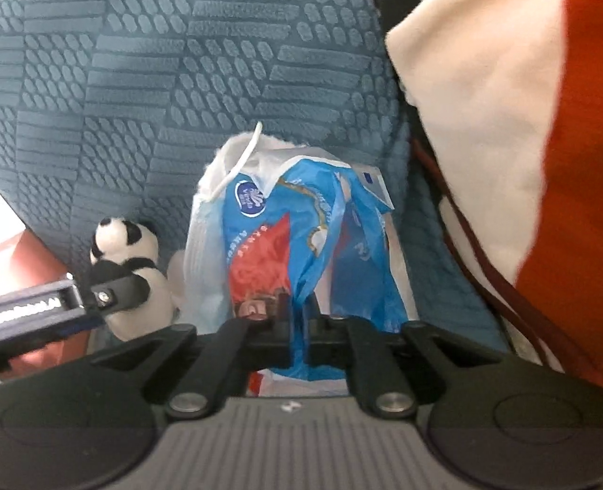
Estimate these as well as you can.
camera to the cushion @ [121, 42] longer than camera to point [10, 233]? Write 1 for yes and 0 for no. 0
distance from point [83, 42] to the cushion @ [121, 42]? They're about 31 mm apart.
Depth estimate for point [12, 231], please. I'd estimate 277 mm.
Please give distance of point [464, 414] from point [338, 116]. approx 219 mm
